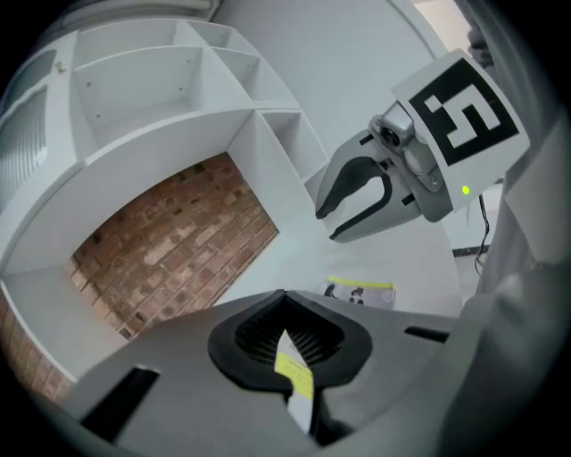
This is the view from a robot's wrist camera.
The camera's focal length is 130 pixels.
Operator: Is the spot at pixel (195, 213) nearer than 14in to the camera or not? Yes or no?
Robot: no
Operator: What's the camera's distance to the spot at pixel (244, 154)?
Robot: It's about 467mm away.
